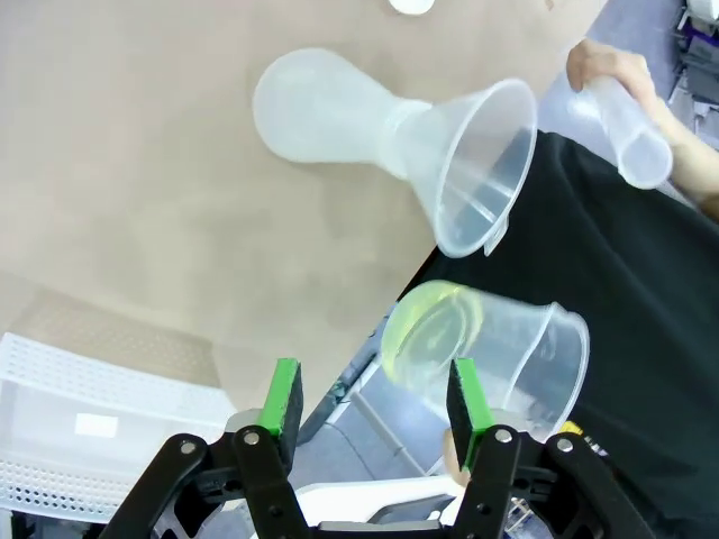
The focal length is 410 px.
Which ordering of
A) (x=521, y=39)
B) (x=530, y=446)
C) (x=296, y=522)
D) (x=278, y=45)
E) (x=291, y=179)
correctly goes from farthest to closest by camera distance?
(x=521, y=39) > (x=291, y=179) > (x=278, y=45) > (x=530, y=446) > (x=296, y=522)

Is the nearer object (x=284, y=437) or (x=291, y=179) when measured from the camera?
(x=284, y=437)

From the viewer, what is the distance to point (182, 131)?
29.9 centimetres

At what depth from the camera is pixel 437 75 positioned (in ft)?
1.314

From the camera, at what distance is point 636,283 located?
1.205 feet

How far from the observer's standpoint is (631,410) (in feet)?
1.124

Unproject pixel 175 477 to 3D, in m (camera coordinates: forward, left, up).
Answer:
(0.082, 0.044, -0.048)

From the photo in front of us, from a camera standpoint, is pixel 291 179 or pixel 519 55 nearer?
pixel 291 179

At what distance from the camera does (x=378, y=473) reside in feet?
7.628

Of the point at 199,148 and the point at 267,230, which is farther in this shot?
the point at 267,230

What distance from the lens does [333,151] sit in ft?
0.917

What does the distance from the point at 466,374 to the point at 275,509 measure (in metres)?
0.080

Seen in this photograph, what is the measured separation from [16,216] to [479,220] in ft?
1.169

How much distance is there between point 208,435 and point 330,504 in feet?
1.365

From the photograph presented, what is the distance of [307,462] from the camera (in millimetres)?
2118

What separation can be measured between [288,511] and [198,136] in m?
0.311

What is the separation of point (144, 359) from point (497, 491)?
1.286 feet

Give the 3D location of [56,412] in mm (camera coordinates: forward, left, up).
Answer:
(335, 329, -147)

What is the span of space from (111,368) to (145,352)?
4.2 cm

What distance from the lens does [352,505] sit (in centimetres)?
80.1

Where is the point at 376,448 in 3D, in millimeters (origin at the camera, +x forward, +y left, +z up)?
(2331, -95, -1043)

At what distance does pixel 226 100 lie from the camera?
306mm

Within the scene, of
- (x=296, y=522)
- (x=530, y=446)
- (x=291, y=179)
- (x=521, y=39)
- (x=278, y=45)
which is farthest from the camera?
(x=521, y=39)
